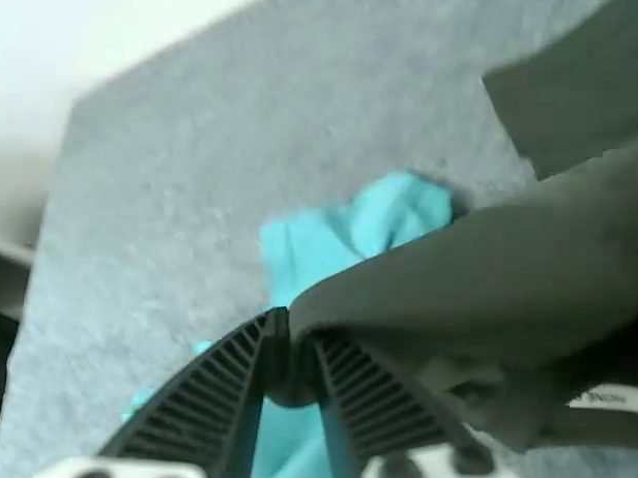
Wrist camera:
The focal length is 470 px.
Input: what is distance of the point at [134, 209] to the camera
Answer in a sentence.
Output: The range from the camera to the point at [134, 209] is 15.7 inches.
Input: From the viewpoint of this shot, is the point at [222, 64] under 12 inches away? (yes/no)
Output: no
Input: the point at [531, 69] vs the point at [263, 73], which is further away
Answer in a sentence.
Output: In terms of distance to the camera, between the point at [531, 69] and the point at [263, 73] the larger belongs to the point at [263, 73].
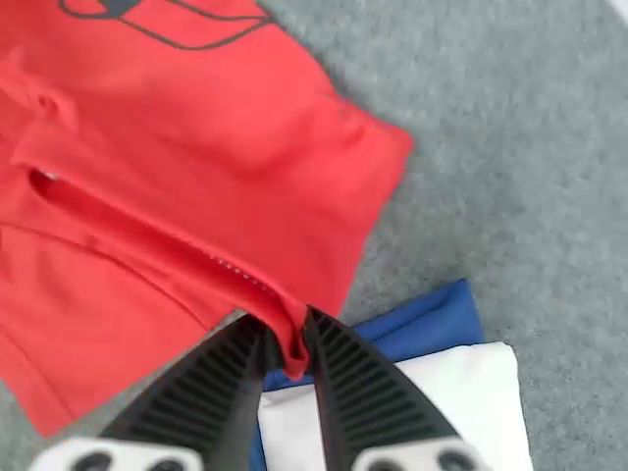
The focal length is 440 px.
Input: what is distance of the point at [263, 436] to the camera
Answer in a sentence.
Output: The range from the camera to the point at [263, 436] is 9.6 inches.
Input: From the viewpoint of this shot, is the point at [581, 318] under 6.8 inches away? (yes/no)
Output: no
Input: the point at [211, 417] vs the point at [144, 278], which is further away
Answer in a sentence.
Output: In terms of distance to the camera, between the point at [211, 417] and the point at [144, 278] the larger belongs to the point at [144, 278].
